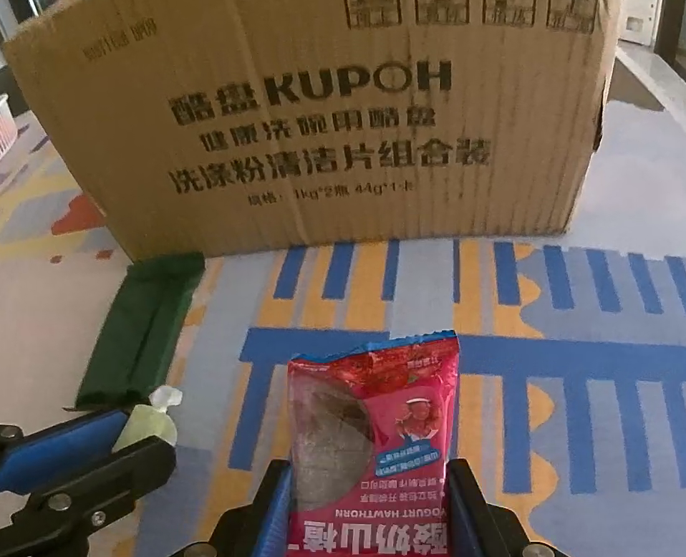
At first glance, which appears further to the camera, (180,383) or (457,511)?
(180,383)

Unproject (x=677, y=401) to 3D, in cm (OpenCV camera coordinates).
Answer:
(13.2, 4.3, 13.3)

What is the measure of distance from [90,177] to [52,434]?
11.8cm

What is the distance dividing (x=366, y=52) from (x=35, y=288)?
0.836 ft

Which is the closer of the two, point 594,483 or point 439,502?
point 439,502

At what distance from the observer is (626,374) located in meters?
0.146

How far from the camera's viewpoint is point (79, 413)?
0.176 metres

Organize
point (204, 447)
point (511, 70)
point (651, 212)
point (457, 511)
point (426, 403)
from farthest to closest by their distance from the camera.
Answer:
1. point (651, 212)
2. point (204, 447)
3. point (511, 70)
4. point (426, 403)
5. point (457, 511)

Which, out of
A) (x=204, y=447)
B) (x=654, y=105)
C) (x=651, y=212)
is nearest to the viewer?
(x=204, y=447)

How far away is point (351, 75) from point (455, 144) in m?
0.049

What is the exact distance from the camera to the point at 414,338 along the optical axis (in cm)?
13.0

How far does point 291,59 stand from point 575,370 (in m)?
0.154

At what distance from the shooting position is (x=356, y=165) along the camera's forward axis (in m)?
0.176

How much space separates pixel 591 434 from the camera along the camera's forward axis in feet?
0.438

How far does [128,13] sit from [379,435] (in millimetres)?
159

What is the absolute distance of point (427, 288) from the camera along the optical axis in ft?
0.622

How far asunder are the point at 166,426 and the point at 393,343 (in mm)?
86

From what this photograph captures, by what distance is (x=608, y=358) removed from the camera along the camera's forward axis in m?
0.152

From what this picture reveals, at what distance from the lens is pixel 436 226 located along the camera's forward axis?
0.658 feet

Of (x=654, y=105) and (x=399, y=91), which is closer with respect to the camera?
(x=399, y=91)

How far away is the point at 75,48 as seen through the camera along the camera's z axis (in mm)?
128

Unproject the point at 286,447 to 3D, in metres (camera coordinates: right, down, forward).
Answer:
(-0.021, 0.061, 0.151)

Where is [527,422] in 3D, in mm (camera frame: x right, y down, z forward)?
(66, 50, 142)
